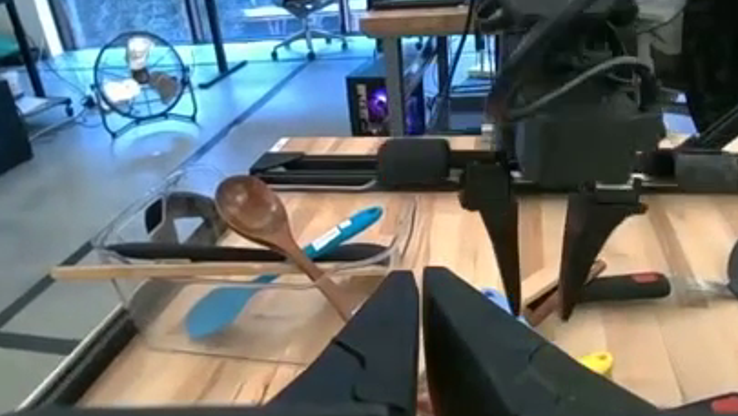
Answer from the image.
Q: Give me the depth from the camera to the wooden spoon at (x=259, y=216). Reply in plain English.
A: It's 0.51 meters away.
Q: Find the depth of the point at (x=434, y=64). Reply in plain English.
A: Around 2.92 meters.
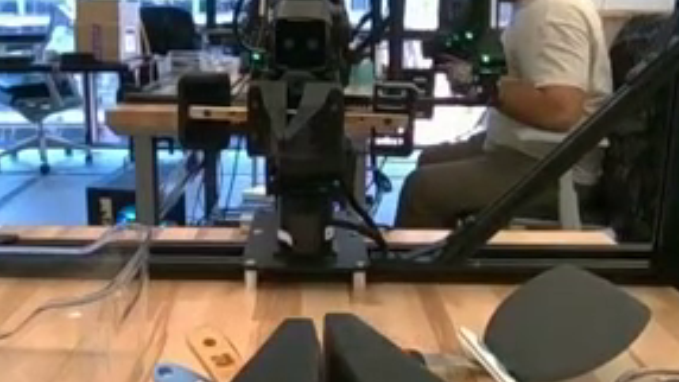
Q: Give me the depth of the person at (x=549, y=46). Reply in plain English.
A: It's 2.12 meters away.
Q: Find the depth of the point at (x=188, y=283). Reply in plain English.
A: Around 0.76 meters.
